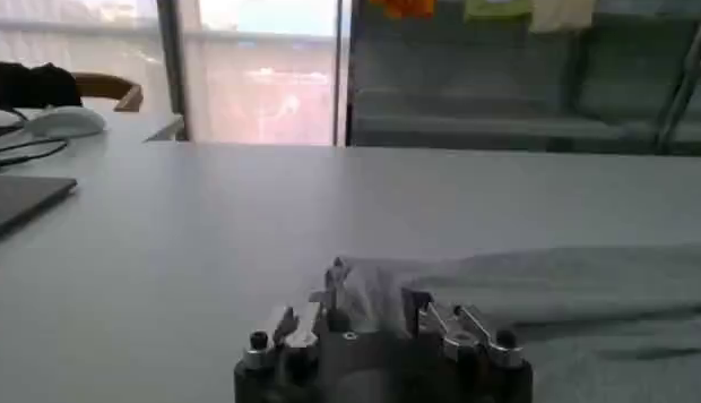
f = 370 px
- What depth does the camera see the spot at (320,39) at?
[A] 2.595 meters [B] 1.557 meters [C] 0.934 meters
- B
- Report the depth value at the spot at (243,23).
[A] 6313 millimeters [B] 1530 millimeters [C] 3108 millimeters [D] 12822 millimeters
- B
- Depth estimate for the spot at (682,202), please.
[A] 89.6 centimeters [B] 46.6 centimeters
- B
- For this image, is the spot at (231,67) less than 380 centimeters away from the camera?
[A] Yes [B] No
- A
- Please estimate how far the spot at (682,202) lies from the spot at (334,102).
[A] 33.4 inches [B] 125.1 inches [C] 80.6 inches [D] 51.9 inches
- D
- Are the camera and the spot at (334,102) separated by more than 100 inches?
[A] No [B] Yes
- A
